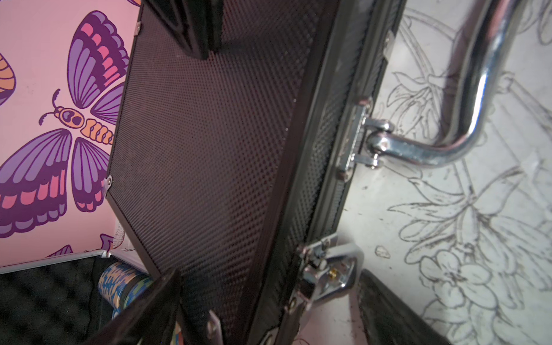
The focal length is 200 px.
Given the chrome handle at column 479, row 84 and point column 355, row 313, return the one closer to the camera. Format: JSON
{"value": "chrome handle at column 479, row 84"}
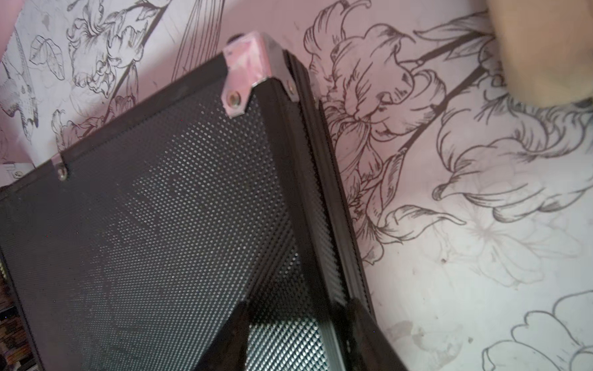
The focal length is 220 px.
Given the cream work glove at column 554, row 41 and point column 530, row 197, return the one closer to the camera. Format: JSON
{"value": "cream work glove at column 554, row 41"}
